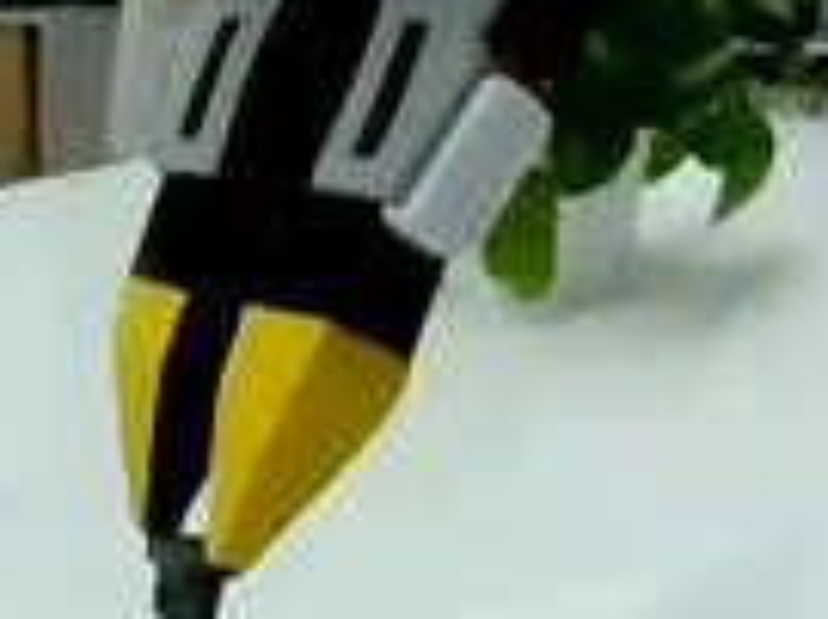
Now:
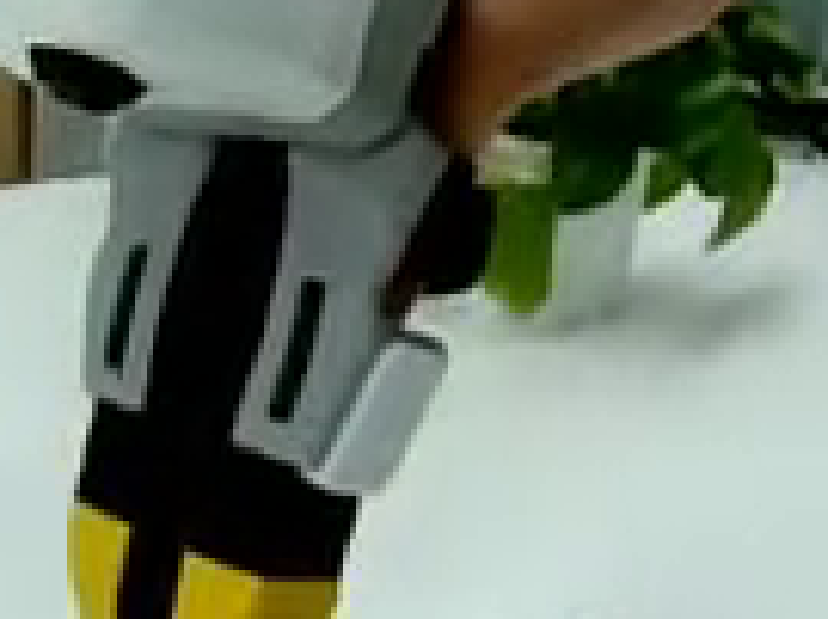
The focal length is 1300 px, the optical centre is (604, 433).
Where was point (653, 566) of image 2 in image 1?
[659, 560]
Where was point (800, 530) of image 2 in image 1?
[807, 512]
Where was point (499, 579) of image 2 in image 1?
[503, 584]
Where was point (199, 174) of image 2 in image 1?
moved
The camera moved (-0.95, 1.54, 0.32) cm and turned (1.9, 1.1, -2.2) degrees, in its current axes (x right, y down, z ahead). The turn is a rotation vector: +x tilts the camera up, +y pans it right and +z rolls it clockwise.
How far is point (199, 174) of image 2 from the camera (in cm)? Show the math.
Match in image 1: it moved, so can't triangulate
Depth by eye ≈ 24.4 cm
